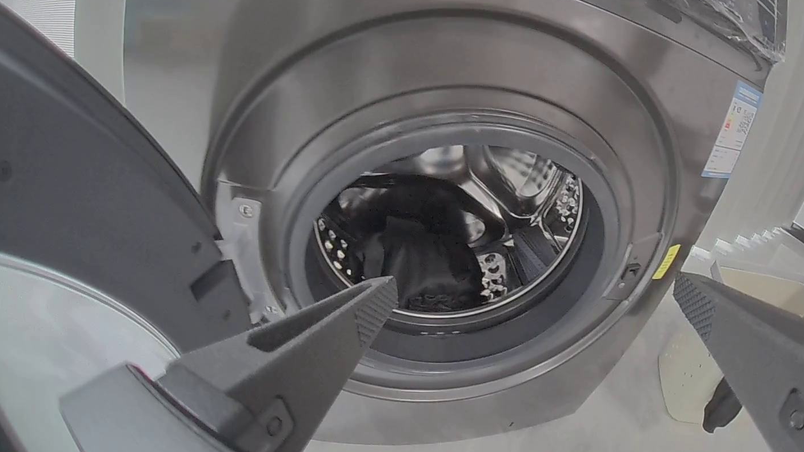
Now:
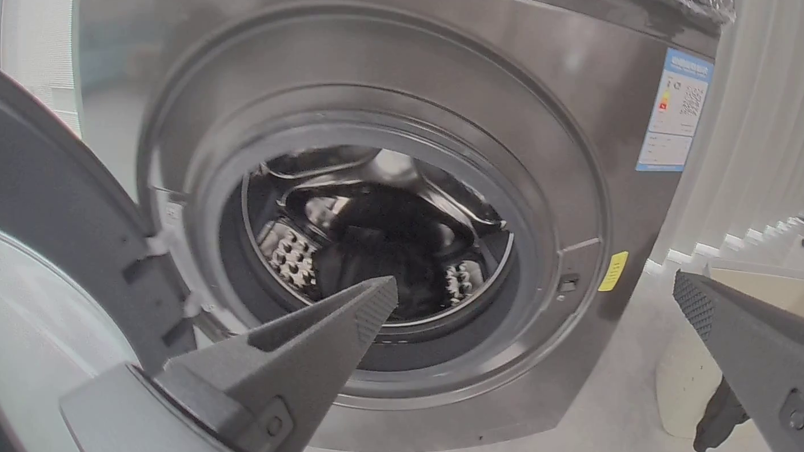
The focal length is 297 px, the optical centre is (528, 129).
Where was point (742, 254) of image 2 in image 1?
[731, 257]
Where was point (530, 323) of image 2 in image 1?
[592, 309]
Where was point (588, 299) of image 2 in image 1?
[641, 287]
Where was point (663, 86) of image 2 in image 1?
[730, 109]
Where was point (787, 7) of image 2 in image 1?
[793, 31]
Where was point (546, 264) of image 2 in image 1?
[620, 253]
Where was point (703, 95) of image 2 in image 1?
[752, 118]
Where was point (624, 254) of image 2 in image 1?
[677, 247]
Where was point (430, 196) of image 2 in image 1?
[471, 188]
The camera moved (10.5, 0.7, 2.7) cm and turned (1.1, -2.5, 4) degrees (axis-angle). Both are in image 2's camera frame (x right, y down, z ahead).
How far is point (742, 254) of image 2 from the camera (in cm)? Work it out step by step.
Match in image 1: (731, 257)
Lens distortion: too large to triangulate
Depth ≈ 116.7 cm
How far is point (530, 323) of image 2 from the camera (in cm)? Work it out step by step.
Match in image 1: (592, 309)
Lens distortion: too large to triangulate
Depth ≈ 29.6 cm
